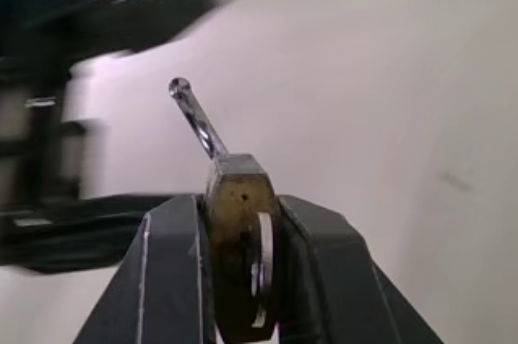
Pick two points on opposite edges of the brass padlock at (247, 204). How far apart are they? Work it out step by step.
Actual size ≈ 1.1 cm
Opposite edges: (203, 213), (278, 198)
Size in pixels = √((278 − 203)² + (213 − 198)²) = 76 px
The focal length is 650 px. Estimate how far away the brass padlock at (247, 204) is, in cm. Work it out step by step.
Distance = focal length × actual size ÷ size in pixels = 650 × 1.1 ÷ 76 = 9.4 cm
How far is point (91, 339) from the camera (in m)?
0.067
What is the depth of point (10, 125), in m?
0.209
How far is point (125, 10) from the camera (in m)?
0.216
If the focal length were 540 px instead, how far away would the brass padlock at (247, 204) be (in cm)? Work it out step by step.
Distance = focal length × actual size ÷ size in pixels = 540 × 1.1 ÷ 76 = 7.8 cm
